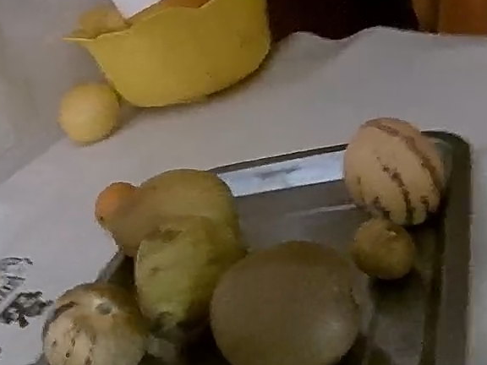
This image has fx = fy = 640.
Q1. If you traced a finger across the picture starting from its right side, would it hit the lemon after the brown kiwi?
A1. yes

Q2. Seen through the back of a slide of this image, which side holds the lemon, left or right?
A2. right

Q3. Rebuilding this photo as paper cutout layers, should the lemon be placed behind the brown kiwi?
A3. yes

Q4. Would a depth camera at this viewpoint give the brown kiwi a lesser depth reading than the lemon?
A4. yes

